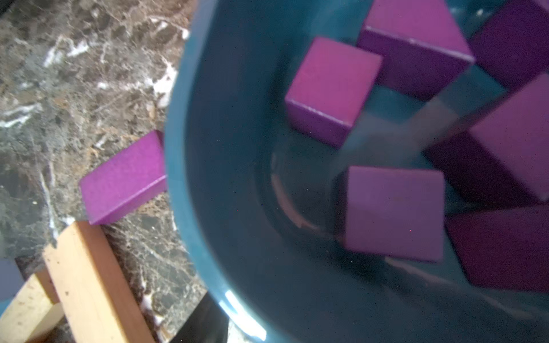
How do I get my jaws over to the purple bar @ (124, 178)? Need all three directions.
A. 85 mm right, 38 mm down, 35 mm forward
B. 85 mm right, 38 mm up, 35 mm forward
C. 85 mm left, 38 mm up, 35 mm forward
D. 85 mm left, 38 mm down, 35 mm forward
-> C.
